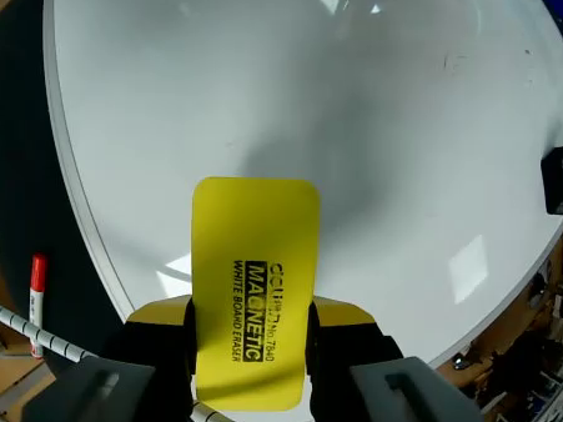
The spot at (x=405, y=316) and the eraser at (x=256, y=286): which of them is farther from the lens?
My answer is the spot at (x=405, y=316).
The spot at (x=295, y=301) and the spot at (x=445, y=221): which of them is farther from the lens?
My answer is the spot at (x=445, y=221).
The spot at (x=204, y=281) and the spot at (x=395, y=116): which of them is farther from the lens?
My answer is the spot at (x=395, y=116).
How far off is the eraser at (x=256, y=286) from the spot at (x=445, y=221) in centimetres?
My estimate is 17.5 cm.
What's the range from the camera to the spot at (x=222, y=50) in centimetres?
The spot at (x=222, y=50) sits about 16.3 cm away.
how far between the spot at (x=395, y=116) and the spot at (x=222, y=50)
Give it in centimetres.
Around 13.8 cm.
